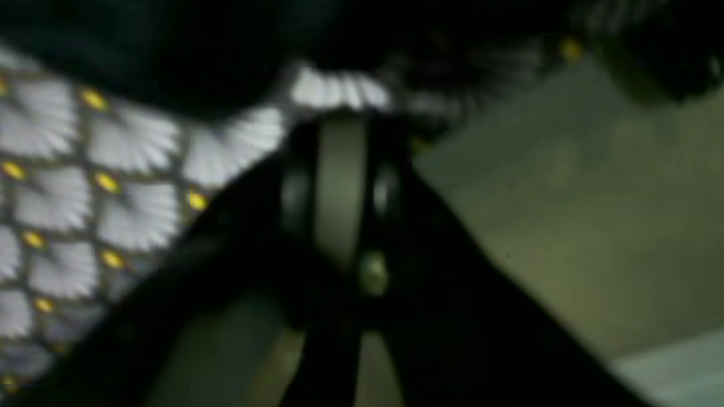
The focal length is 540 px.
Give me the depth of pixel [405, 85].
11.7 cm
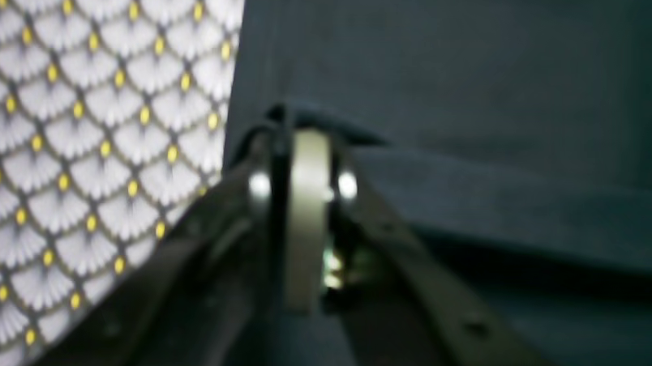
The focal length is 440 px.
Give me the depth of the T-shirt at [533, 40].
25.6 cm
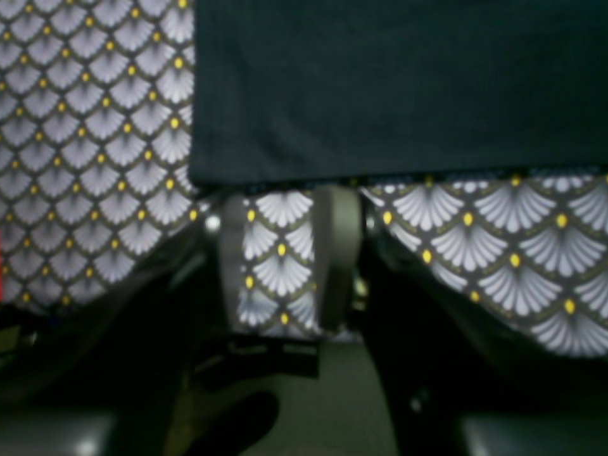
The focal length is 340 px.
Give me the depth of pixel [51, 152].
24.1 cm
